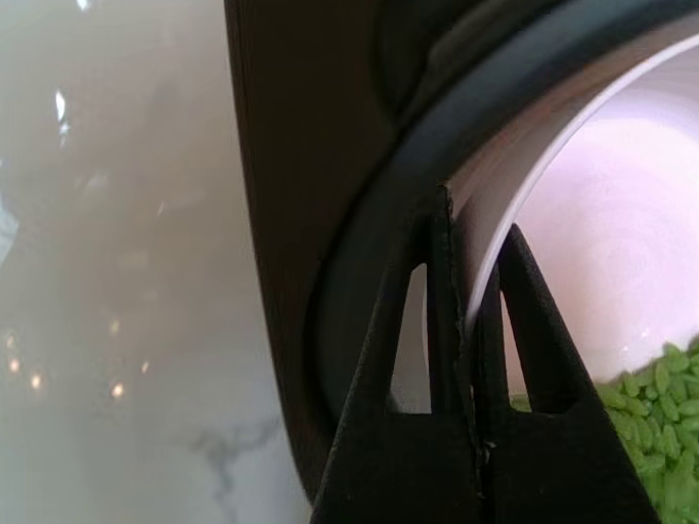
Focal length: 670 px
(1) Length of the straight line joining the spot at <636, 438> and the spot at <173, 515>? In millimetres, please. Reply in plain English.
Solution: The direct distance between the spot at <636, 438> and the spot at <173, 515> works out to 297 millimetres.
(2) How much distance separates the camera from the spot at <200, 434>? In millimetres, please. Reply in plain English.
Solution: The spot at <200, 434> has a depth from the camera of 381 millimetres.
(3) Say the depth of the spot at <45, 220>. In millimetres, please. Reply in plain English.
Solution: The estimated depth of the spot at <45, 220> from the camera is 331 millimetres.
